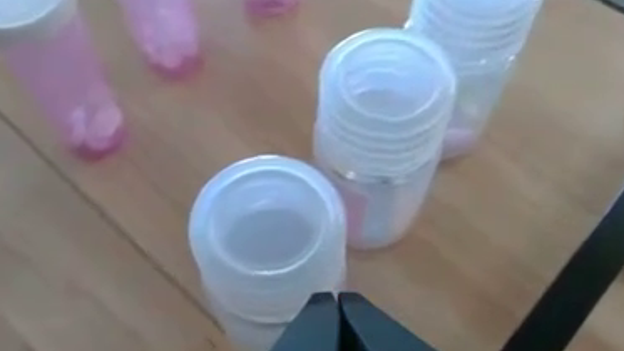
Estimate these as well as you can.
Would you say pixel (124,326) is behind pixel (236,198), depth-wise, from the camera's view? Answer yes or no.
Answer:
Yes
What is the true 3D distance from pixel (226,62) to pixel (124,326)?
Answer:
173 mm
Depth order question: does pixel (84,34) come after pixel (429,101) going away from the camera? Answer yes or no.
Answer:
Yes
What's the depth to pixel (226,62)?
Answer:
214 mm
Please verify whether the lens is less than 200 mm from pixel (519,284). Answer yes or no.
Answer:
Yes
